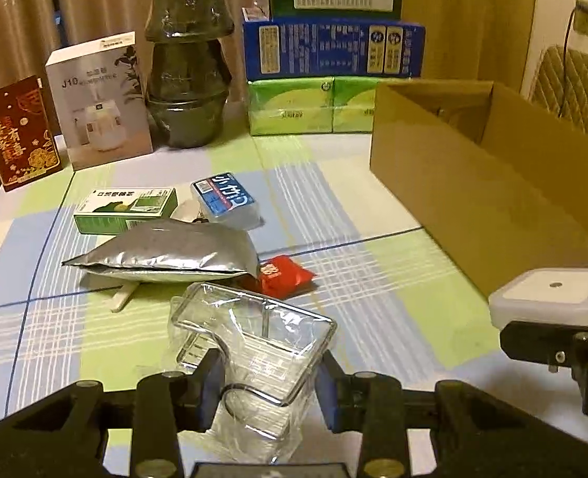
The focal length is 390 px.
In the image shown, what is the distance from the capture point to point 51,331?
299mm

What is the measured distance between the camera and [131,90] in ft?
1.581

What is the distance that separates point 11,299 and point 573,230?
19.66 inches

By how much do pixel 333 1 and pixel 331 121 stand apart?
186 mm

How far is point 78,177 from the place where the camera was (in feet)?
1.659

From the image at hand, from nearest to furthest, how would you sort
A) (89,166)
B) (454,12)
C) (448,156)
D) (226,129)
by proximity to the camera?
(448,156) → (89,166) → (226,129) → (454,12)

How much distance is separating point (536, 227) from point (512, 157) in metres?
0.292

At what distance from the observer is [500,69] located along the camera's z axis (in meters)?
0.851

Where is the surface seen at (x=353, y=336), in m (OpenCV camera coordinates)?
(0.049, 0.078, 0.307)

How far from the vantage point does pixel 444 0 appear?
0.692m

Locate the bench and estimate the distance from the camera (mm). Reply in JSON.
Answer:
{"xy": [384, 265], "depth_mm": 374}

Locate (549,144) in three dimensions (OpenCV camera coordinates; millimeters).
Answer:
(331, -126, 418)

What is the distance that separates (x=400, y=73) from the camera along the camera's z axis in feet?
1.799

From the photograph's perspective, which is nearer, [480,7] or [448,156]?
[448,156]

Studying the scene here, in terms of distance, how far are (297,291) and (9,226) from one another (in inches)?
15.29

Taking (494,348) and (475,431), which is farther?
(494,348)

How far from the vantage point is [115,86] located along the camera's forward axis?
46.9 cm

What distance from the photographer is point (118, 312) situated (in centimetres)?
32.2
